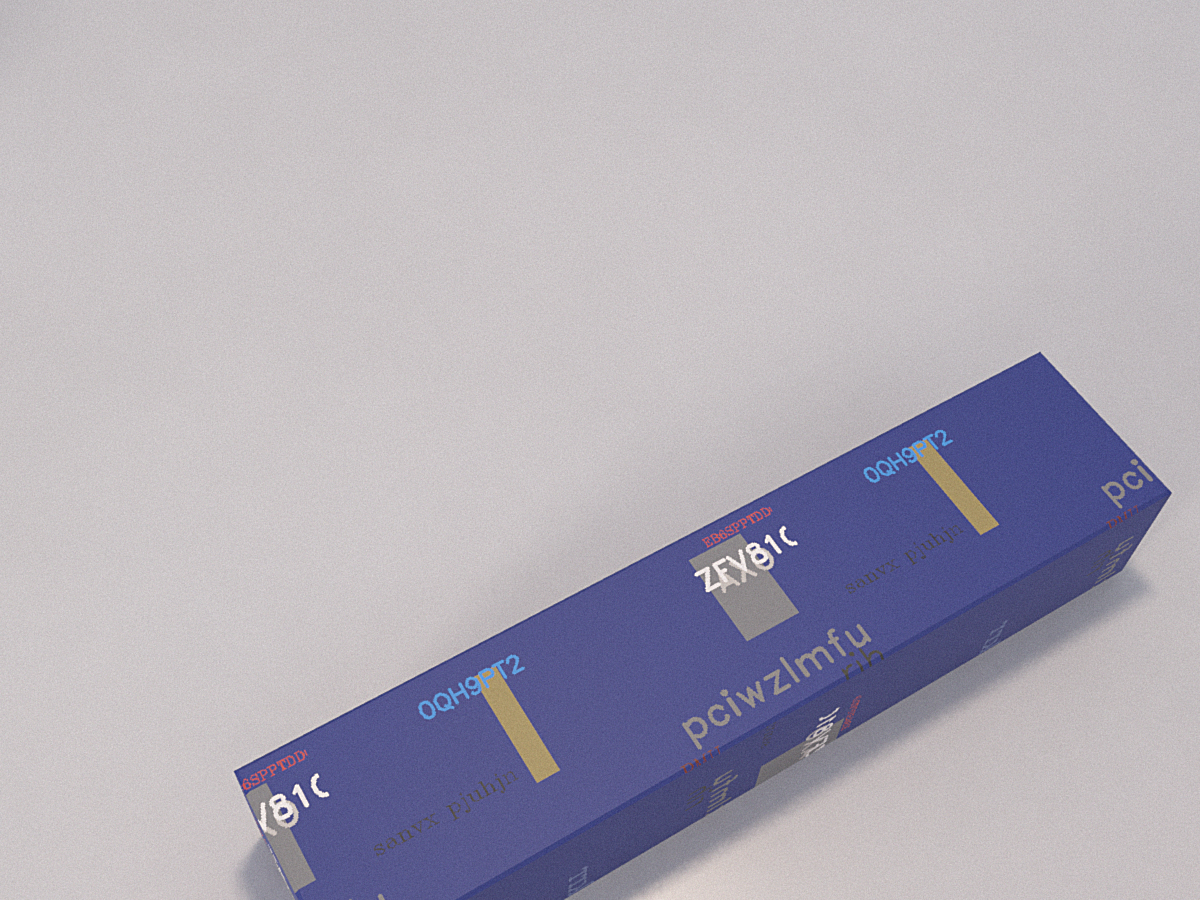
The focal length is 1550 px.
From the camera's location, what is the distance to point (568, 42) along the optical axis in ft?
1.46

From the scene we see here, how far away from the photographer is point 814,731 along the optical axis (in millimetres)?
314

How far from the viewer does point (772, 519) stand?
1.041 feet

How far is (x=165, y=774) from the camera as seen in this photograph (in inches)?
12.60

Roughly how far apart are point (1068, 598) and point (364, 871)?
6.60 inches

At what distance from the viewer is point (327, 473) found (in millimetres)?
362

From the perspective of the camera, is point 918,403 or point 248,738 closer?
point 248,738

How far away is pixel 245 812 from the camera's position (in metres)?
0.32

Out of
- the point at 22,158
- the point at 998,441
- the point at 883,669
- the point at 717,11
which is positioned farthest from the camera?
the point at 717,11

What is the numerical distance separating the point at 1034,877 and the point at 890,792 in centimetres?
3.3

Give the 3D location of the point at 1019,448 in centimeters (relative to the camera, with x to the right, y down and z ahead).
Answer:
(8.9, 0.0, 32.9)

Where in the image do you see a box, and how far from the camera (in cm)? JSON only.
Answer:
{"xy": [711, 658], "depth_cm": 30.0}

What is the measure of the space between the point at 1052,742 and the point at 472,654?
12.7 cm

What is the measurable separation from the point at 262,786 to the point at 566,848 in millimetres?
57

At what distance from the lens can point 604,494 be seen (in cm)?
36.1

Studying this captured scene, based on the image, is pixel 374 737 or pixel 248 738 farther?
pixel 248 738

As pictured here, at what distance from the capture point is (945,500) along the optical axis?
1.054 ft

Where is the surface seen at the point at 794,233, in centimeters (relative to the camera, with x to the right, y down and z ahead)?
(5.1, -5.7, 40.7)
